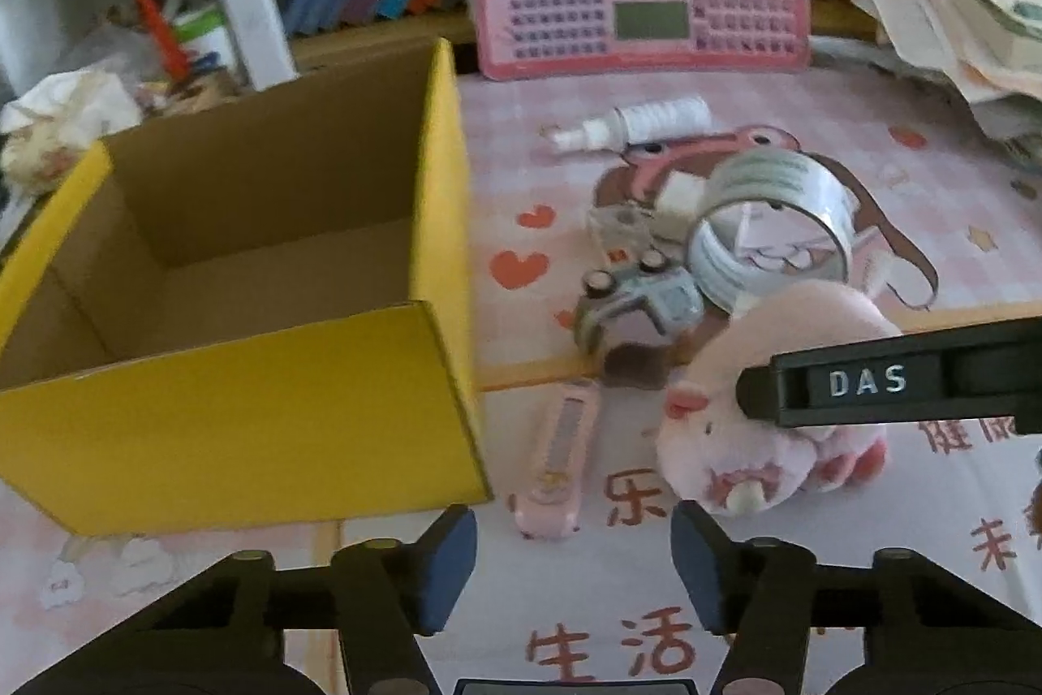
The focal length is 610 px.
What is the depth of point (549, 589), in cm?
22.7
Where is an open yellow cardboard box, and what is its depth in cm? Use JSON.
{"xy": [235, 410], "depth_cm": 17.6}
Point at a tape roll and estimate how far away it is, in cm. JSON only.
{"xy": [771, 223], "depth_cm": 36.3}
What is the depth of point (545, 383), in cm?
29.0
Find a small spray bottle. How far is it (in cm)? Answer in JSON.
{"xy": [642, 122], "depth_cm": 39.6}
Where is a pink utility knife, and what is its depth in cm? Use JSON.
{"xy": [561, 459], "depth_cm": 24.8}
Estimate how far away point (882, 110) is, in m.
0.474
